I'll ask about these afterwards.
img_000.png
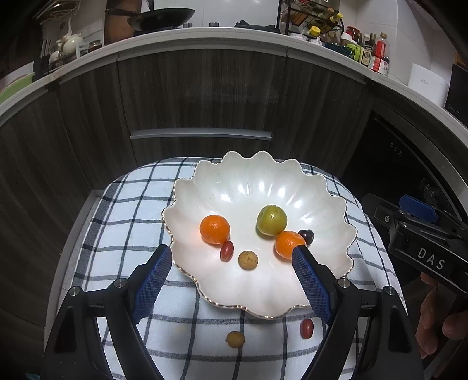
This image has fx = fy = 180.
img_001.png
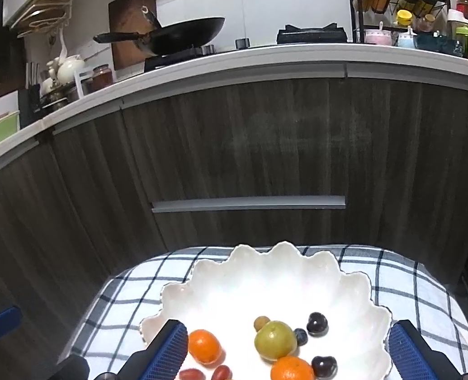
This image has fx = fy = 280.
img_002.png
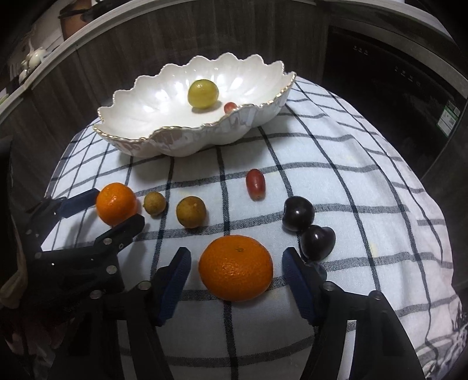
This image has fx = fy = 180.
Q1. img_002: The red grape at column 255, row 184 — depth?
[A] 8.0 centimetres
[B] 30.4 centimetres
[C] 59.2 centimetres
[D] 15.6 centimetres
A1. [D] 15.6 centimetres

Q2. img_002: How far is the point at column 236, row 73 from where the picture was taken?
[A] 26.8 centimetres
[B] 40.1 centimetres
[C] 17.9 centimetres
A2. [A] 26.8 centimetres

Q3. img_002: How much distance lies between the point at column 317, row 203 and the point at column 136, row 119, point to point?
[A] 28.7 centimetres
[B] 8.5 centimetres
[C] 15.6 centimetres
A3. [A] 28.7 centimetres

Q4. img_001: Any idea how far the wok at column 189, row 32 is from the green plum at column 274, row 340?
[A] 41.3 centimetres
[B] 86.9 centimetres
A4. [B] 86.9 centimetres

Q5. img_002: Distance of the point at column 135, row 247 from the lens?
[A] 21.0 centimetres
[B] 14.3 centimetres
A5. [B] 14.3 centimetres

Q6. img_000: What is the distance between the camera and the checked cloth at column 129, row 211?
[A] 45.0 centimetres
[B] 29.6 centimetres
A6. [B] 29.6 centimetres

